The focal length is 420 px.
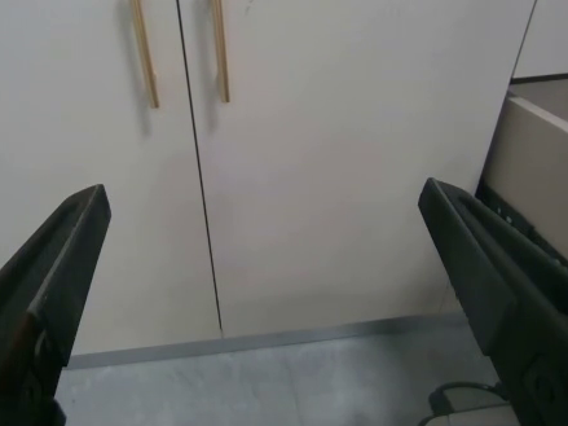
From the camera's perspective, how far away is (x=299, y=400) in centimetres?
81.7

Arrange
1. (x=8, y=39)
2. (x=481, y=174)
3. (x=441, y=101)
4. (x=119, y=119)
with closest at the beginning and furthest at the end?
(x=8, y=39)
(x=119, y=119)
(x=441, y=101)
(x=481, y=174)

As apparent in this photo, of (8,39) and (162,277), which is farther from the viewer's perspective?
(162,277)

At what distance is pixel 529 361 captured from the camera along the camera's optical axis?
3.49 inches

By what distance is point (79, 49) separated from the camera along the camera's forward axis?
0.438 m

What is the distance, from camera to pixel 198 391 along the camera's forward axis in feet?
2.679

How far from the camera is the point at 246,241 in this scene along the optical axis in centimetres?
65.4

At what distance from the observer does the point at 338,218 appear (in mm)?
663

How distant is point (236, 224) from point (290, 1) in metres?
0.307

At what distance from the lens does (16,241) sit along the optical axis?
0.556 m

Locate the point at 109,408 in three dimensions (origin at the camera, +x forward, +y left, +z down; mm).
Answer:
(775, 335, 377)

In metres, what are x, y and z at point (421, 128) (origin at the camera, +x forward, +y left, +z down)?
(0.599, -0.184, -0.114)

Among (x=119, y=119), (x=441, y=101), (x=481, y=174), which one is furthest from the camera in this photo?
(x=481, y=174)

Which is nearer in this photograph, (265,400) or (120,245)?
(120,245)

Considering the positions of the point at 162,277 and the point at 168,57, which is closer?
the point at 168,57

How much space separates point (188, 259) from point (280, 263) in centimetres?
15.0

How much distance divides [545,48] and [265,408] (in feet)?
2.367

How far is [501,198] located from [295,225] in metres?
0.305

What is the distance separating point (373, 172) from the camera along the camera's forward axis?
2.053ft

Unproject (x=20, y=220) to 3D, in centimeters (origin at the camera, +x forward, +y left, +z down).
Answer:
(53.9, 36.0, 1.1)

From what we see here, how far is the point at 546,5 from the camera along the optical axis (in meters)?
0.537

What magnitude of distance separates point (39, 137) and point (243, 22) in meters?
0.278

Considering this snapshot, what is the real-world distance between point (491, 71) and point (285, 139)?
275 millimetres
